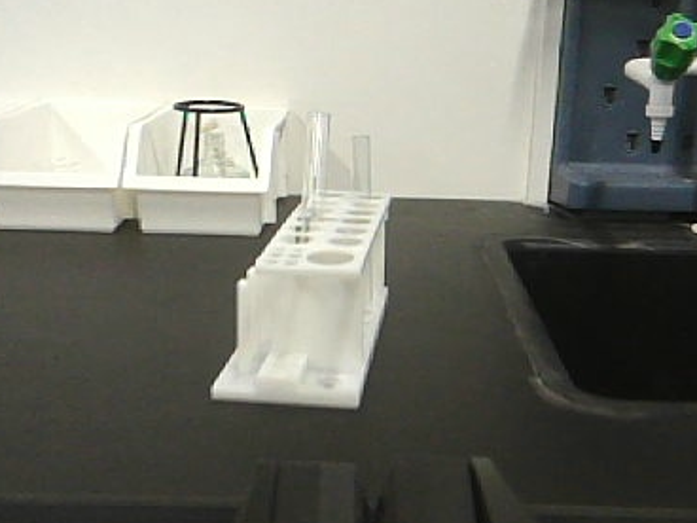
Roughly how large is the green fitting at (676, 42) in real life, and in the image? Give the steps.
Actual size ≈ 5.6 cm
Endpoints: (659, 79), (688, 19)
Size in the image = √((688 - 659)² + (79 - 19)²) = 67 px
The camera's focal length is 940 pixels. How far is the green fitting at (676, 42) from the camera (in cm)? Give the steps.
Depth = focal length × actual size / size in the image = 940 × 5.6 / 67 = 78.6 cm
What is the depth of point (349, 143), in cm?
118.7
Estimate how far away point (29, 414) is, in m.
0.590
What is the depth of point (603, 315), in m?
1.036
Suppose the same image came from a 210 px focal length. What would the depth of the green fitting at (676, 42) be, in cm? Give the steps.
Depth = focal length × actual size / size in the image = 210 × 5.6 / 67 = 17.6 cm
